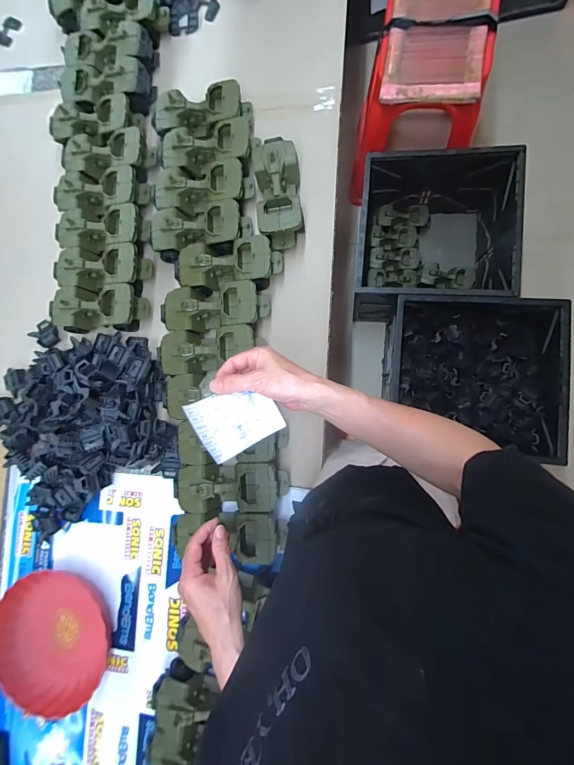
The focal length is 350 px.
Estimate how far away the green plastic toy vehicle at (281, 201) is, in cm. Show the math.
Opposite edges: (272, 138), (282, 251)
Actual size ~ 21.2 cm
Size in the image = sqrt((282 - 272)**2 + (251 - 138)**2) = 113 px
Distance from the camera = focal length * actual size / size in the image = 350 * 21.2 / 113 = 65.7 cm
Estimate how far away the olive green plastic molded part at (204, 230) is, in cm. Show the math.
Opposite edges: (151, 237), (241, 225)
Actual size ~ 17.5 cm
Size in the image = sqrt((241 - 151)**2 + (237 - 225)**2) = 91 px
Distance from the camera = focal length * actual size / size in the image = 350 * 17.5 / 91 = 67.3 cm
